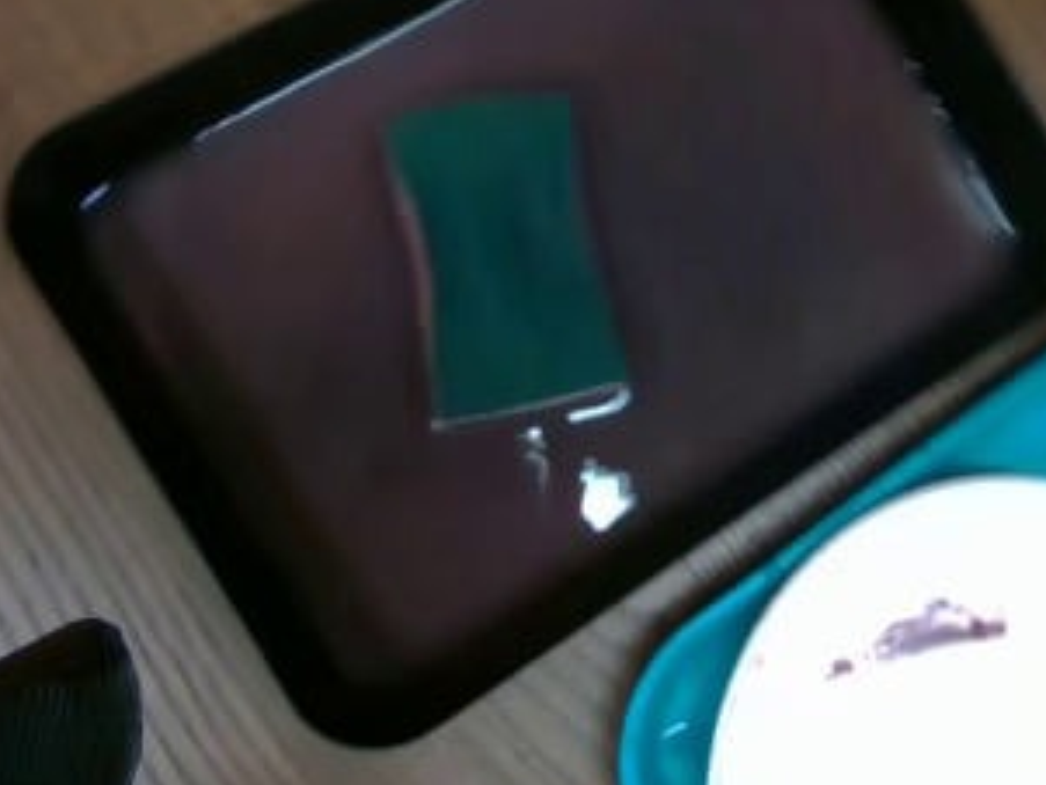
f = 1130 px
Grasp planning: width of the green rectangular sponge? (Unit: m)
Answer: About 0.050 m
What is the maximum extent of the green rectangular sponge? (Unit: m)
Answer: About 0.097 m
